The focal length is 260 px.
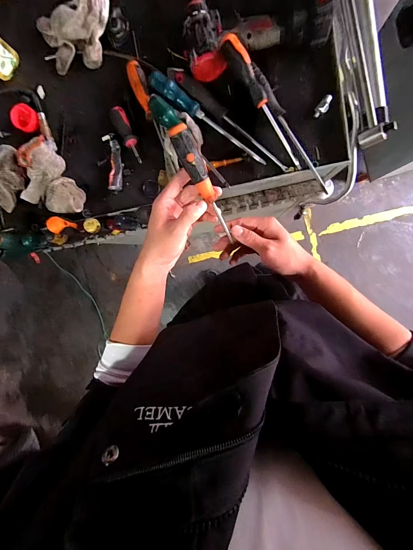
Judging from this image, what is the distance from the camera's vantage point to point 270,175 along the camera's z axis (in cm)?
45.8

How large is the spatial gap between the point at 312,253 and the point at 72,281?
1.456m

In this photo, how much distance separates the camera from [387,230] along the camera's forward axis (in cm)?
137.4

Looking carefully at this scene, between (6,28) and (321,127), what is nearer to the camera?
(321,127)

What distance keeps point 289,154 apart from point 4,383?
7.290 ft

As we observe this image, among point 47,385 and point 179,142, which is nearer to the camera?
point 179,142

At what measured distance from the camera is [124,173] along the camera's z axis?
0.495 m

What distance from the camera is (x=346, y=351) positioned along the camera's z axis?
0.926 ft

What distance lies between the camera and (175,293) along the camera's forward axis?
5.006 feet

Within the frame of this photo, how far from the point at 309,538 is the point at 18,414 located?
221.2 centimetres

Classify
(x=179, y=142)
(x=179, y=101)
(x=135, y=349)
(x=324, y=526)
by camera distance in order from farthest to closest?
1. (x=179, y=101)
2. (x=135, y=349)
3. (x=179, y=142)
4. (x=324, y=526)

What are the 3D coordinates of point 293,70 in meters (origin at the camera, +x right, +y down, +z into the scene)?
(0.149, -0.351, 0.439)

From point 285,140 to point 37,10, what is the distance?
1.801 ft

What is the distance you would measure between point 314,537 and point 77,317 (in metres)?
1.818

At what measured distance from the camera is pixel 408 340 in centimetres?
35.2

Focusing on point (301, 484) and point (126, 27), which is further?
point (126, 27)

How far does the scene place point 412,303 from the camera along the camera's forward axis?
57.01 inches

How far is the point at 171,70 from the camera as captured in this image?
46.1 cm

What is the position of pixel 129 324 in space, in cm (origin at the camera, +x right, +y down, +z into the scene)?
(-11.5, 7.4, 38.4)

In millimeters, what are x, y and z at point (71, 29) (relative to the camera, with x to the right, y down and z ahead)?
(-247, -449, 470)

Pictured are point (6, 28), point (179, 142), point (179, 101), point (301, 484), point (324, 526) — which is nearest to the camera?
point (324, 526)

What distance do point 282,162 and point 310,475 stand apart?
44.0cm

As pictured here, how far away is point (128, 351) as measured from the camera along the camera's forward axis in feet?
1.262
